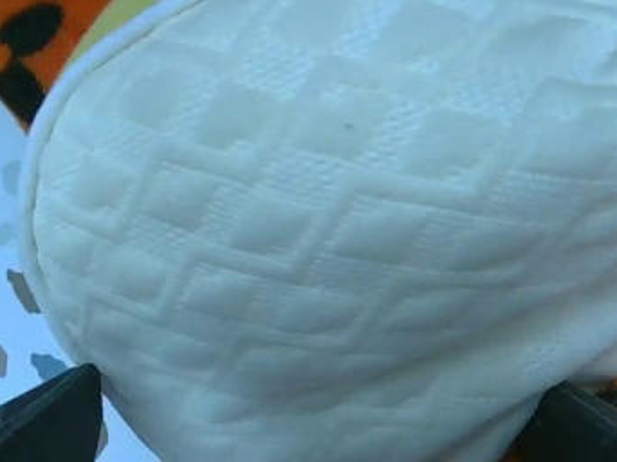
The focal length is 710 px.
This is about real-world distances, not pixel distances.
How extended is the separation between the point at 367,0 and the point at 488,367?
6.0 centimetres

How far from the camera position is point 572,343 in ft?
0.374

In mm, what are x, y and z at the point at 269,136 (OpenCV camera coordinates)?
(-5, -13, 100)

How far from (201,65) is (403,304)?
45 mm

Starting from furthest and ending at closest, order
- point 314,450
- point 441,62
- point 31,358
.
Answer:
1. point 31,358
2. point 314,450
3. point 441,62

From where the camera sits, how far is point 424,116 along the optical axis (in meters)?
0.097

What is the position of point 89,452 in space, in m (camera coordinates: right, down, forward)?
(-0.044, 0.044, 0.139)

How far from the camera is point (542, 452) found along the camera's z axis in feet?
0.416

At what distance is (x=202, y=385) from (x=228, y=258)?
28mm

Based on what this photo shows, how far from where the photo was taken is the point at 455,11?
98mm

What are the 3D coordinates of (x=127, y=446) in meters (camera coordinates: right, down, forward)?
(-0.069, 0.082, 0.264)

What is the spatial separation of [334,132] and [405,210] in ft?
0.047

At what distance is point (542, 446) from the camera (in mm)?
127

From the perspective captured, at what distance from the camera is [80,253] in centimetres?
11.4

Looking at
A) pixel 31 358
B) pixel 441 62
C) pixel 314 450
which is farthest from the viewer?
pixel 31 358

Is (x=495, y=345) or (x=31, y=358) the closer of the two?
(x=495, y=345)

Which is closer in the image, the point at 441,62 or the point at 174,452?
the point at 441,62

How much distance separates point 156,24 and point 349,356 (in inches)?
2.27

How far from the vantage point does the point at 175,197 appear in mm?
105

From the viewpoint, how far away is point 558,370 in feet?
0.381

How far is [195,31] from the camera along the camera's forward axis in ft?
0.338

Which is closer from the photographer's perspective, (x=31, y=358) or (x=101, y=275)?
(x=101, y=275)

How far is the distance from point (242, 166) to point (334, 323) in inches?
1.08
